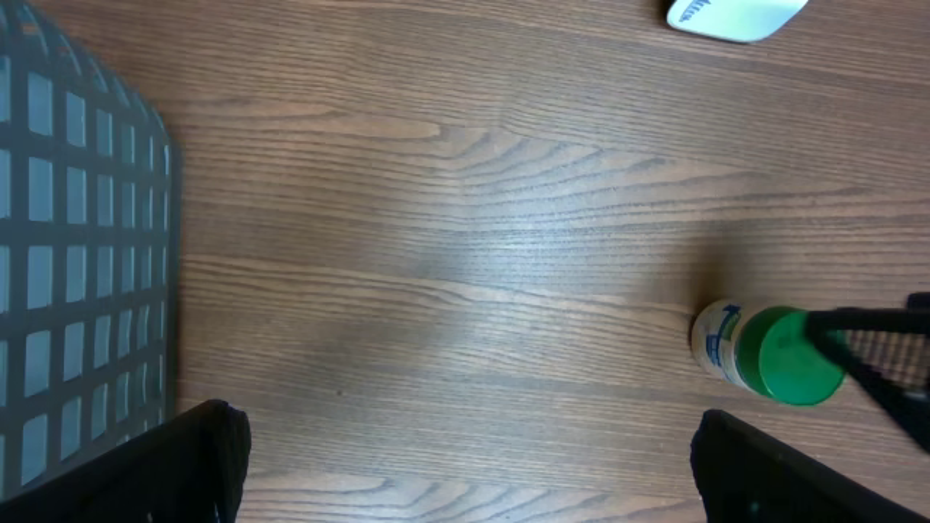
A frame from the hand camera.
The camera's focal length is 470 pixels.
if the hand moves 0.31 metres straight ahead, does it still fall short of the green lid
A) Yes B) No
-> B
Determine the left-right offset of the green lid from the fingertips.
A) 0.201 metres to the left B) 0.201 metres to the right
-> B
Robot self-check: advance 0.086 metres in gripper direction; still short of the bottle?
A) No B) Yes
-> B
